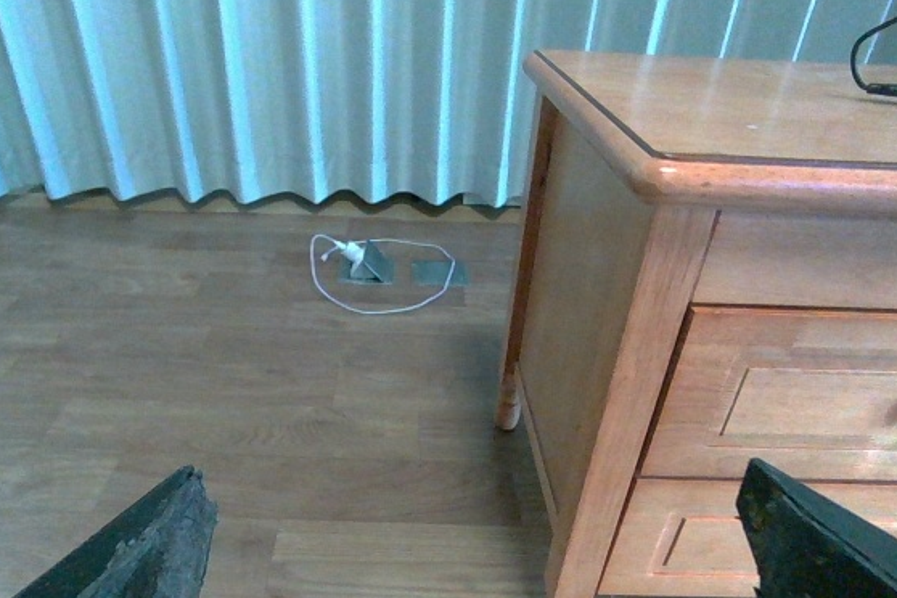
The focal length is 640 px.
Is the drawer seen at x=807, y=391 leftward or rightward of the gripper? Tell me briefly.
Going by the photo, right.

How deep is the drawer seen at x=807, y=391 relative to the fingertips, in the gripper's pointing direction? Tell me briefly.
11.5 inches more.

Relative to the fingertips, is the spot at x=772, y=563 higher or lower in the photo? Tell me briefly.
The spot at x=772, y=563 is lower in the photo.

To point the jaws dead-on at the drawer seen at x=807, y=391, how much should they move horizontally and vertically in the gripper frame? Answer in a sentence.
Move the gripper 10.6 inches to the right and 6.7 inches down.

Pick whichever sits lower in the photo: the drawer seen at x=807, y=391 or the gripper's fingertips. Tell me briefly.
The gripper's fingertips are lower in the photo.

